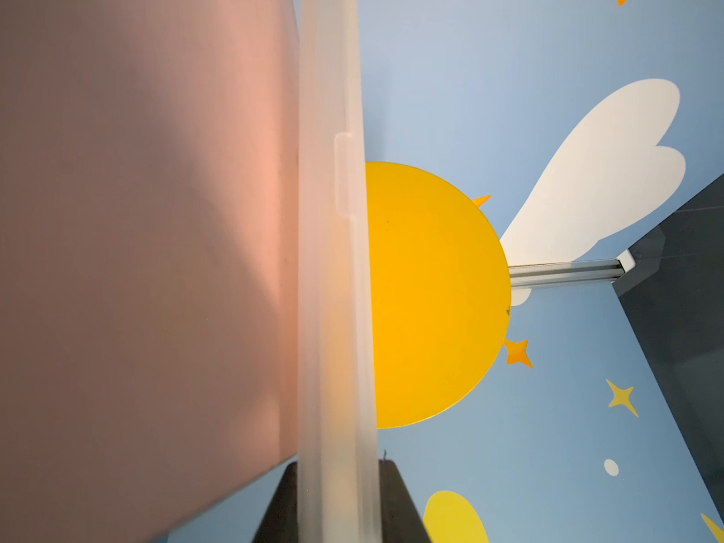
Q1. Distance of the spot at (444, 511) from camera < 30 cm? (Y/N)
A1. N.

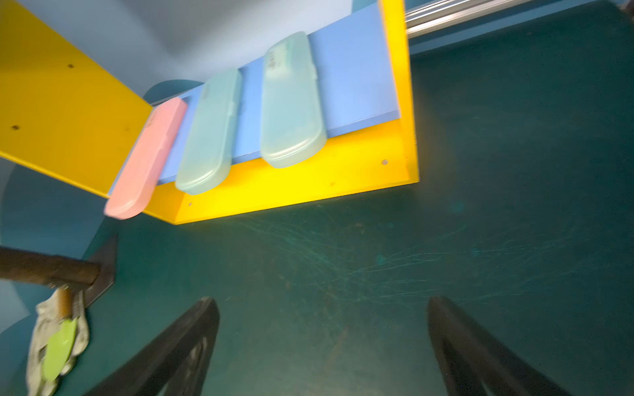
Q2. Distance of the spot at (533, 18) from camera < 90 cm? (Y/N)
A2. Y.

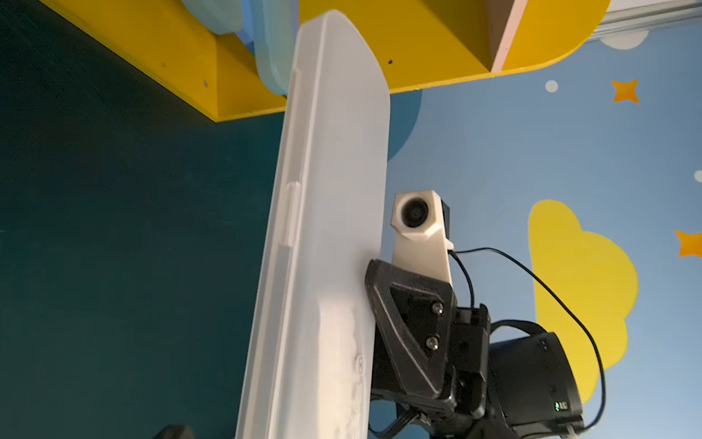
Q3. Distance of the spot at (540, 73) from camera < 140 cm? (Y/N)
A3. Y.

